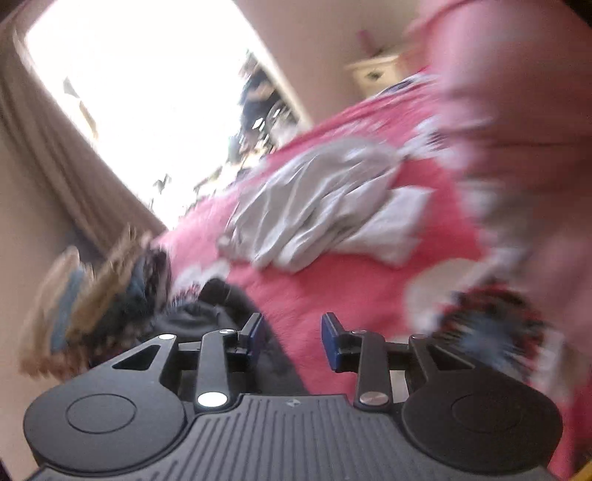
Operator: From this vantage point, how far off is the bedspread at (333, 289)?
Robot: approx. 30.6 cm
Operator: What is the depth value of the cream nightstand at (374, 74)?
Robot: approx. 114.4 cm
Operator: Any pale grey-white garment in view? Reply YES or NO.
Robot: YES
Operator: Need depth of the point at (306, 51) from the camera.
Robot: approx. 132.7 cm
